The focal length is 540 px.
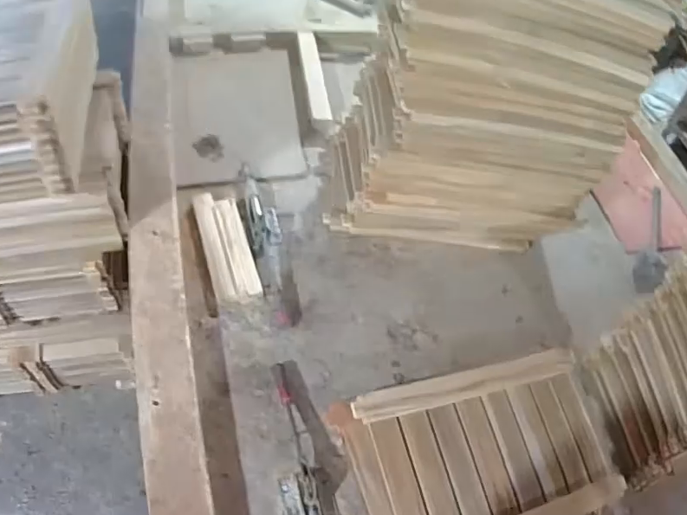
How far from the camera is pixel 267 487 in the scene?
744 mm

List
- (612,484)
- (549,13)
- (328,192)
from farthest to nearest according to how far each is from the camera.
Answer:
(328,192) > (612,484) > (549,13)

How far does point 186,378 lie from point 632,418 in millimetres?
821

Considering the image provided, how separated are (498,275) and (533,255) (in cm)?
12.2

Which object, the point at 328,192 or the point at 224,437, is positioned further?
the point at 328,192

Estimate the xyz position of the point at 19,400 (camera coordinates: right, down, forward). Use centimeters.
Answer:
(-103.1, 44.5, 143.3)

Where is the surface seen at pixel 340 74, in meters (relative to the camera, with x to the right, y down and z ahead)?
(-0.003, -0.521, 1.461)

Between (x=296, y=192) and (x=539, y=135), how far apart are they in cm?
50.6

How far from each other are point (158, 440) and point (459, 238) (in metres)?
0.704

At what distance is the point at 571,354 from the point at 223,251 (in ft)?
2.281

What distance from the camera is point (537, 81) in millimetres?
790

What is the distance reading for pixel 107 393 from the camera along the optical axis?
149.6cm

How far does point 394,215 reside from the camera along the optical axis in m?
1.018

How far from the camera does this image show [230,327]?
2.979 feet

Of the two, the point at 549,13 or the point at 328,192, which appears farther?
the point at 328,192

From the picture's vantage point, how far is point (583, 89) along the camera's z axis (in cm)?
80.6

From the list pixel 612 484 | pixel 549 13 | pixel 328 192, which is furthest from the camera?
pixel 328 192

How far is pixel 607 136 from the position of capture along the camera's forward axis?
882 millimetres

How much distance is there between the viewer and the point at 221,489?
2.418ft

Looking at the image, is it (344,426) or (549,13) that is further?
(344,426)

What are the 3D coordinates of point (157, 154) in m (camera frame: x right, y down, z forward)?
(-0.387, -0.222, 1.063)

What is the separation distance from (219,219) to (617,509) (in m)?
0.932

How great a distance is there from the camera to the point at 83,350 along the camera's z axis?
1.264m
